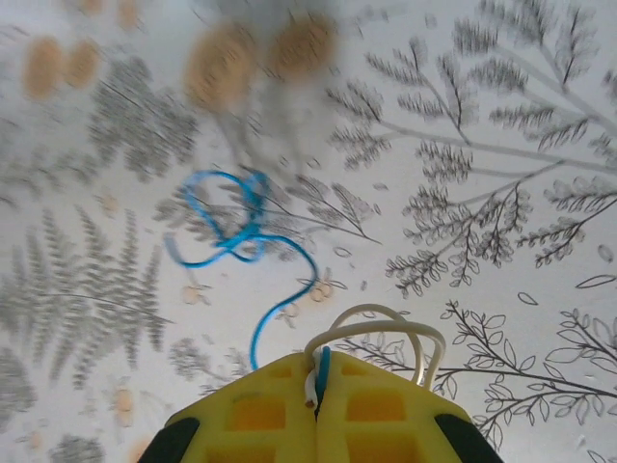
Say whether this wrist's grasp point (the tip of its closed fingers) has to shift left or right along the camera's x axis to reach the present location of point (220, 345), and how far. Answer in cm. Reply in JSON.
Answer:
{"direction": "left", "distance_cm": 4.0}

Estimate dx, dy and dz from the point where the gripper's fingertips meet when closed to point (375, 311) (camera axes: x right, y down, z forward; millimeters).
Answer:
(21, -8, 39)

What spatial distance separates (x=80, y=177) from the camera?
21.1cm

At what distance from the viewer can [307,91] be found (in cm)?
15.0

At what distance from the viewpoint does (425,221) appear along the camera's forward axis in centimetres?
12.7

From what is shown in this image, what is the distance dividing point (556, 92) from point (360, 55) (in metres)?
0.067

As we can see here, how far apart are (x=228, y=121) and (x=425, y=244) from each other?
0.332 feet

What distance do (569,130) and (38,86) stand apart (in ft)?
0.942

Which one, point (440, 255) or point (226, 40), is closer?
point (440, 255)

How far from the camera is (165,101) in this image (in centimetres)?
18.5

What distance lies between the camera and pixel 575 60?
4.37 inches

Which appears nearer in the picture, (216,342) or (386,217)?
(386,217)

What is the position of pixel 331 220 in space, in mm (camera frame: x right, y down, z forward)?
(7, -4, 142)

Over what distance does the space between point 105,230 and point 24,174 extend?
9.0cm

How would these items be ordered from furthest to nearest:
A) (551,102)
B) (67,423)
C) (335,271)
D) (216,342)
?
(67,423) > (216,342) > (335,271) > (551,102)

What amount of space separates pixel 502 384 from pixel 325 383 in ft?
0.226

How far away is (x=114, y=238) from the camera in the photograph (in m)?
0.195

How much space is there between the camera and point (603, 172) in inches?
4.18

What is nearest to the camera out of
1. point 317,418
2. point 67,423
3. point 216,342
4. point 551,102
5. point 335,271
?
point 317,418

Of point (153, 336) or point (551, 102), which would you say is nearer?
point (551, 102)

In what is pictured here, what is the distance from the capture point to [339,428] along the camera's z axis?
60 millimetres

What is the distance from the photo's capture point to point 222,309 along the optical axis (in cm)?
16.1

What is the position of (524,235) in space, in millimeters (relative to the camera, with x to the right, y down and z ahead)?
(65, 1, 113)

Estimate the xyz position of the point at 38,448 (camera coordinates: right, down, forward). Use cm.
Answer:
(-15.4, 12.2, 21.0)

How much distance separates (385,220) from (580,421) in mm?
81

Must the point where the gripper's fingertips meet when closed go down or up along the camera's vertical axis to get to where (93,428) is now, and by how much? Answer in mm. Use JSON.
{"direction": "down", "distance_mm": 66}

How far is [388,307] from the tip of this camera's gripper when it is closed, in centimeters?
4.6
